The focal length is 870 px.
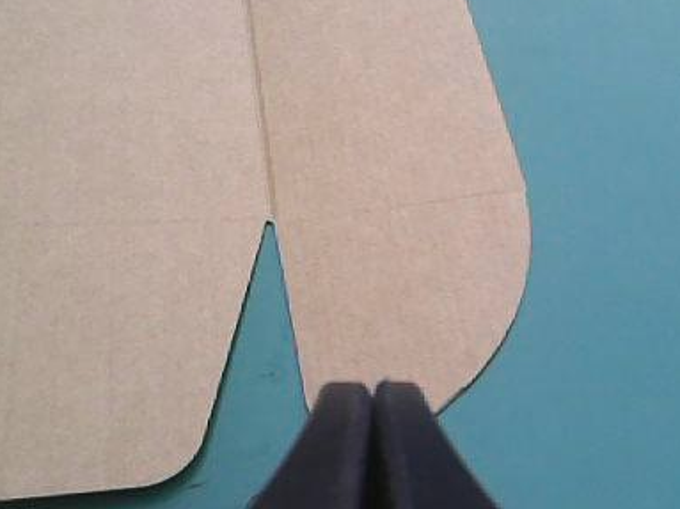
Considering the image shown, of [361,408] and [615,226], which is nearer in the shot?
[361,408]

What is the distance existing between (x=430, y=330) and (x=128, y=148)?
14.4cm

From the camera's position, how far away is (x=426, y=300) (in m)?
0.31

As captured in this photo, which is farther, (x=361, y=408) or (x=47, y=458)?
(x=47, y=458)

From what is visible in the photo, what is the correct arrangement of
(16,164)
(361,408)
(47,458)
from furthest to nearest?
(16,164)
(47,458)
(361,408)

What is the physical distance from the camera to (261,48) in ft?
1.27

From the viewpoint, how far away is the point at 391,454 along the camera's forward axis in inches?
3.86

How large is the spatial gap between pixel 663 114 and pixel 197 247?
0.650 ft

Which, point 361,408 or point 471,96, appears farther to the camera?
point 471,96

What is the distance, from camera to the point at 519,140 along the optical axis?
35.4 centimetres

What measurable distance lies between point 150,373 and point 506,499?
12.1 cm

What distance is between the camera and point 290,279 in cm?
31.7

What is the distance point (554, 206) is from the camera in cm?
33.5

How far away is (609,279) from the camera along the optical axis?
0.32m

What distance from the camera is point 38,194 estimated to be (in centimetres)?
33.0

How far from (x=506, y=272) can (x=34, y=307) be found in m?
0.17

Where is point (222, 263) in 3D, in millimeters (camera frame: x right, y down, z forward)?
(-42, 3, 319)

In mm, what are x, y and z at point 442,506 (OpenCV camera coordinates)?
(10, 25, 87)

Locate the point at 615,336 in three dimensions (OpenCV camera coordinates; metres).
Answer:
(0.095, 0.028, 0.304)

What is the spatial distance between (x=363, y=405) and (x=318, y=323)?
198 mm

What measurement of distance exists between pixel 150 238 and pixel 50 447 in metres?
0.08

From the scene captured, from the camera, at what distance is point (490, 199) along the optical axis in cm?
33.8

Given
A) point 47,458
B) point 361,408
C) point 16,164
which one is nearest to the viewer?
point 361,408
